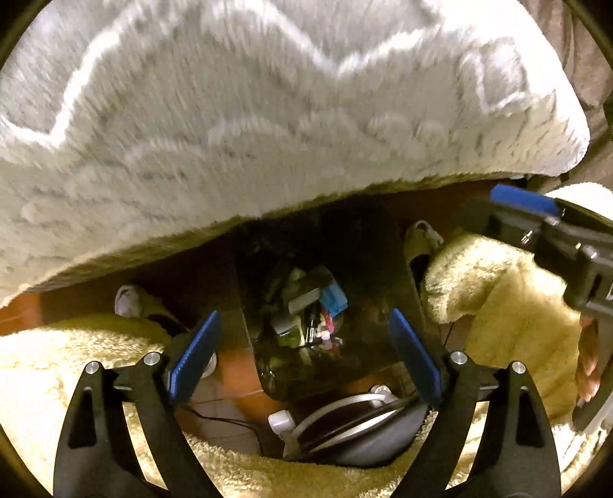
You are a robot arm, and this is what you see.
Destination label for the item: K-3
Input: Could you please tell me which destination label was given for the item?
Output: The label is K-3.
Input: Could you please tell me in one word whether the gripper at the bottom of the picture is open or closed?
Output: Open
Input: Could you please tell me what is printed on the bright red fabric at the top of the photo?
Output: The fabric is grey, not red.
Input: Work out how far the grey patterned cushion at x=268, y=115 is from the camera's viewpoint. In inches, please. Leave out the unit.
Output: 2.8
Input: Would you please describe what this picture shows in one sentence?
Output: A gripper with blue pads is held over a dark container of small assorted items, with grey patterned plush fabric above and fuzzy yellow fabric around the lower edges.
